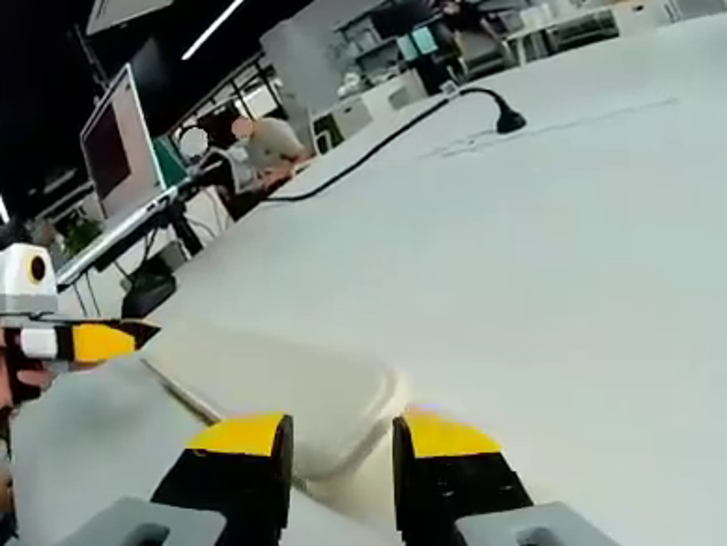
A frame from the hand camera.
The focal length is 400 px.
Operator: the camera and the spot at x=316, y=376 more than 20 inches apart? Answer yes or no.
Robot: No.
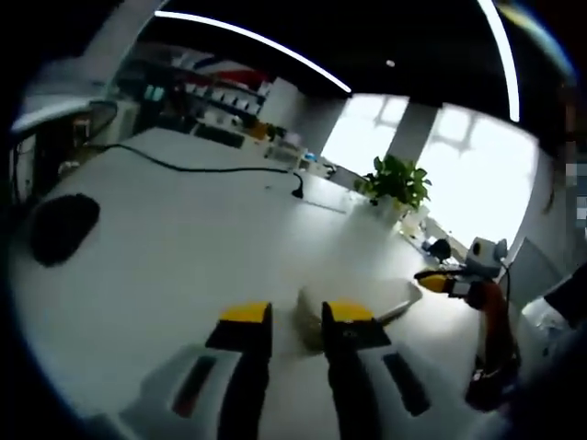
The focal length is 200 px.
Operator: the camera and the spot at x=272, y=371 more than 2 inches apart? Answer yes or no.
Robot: Yes.
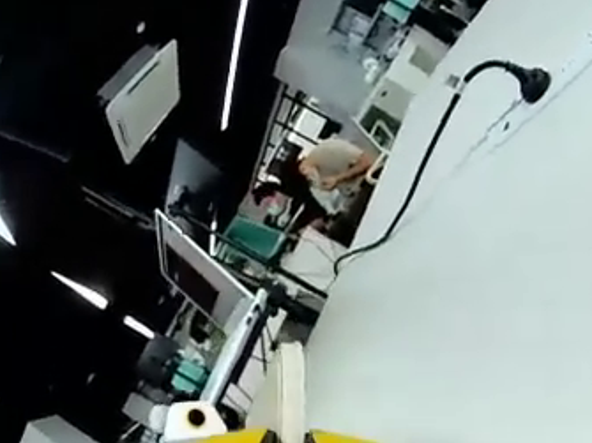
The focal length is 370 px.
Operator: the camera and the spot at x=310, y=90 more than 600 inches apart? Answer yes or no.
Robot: No.
